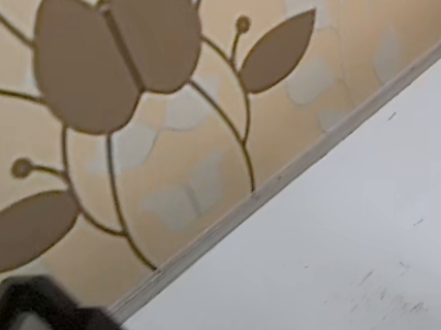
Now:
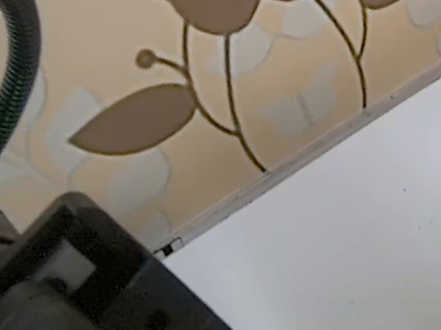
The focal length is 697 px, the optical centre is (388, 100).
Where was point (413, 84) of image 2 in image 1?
[299, 162]
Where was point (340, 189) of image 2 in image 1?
[240, 275]
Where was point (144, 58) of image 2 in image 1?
[20, 167]
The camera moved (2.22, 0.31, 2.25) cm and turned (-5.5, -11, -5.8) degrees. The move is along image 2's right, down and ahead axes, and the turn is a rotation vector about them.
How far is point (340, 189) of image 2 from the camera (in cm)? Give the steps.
Match in image 1: (240, 275)
Lens distortion: small, but non-square pixels can throw off triangulation
Estimated depth ≈ 62.1 cm
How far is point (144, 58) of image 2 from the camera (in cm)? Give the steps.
Match in image 1: (20, 167)
Lens distortion: small, but non-square pixels can throw off triangulation
Estimated depth ≈ 60.7 cm
